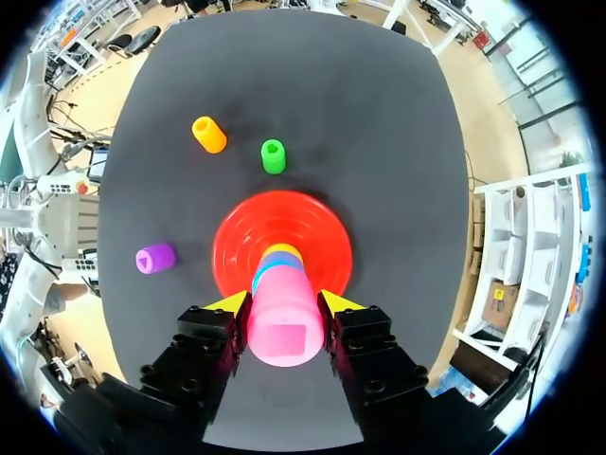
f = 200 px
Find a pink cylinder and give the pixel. 282,323
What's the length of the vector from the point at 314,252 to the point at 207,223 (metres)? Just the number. 0.142
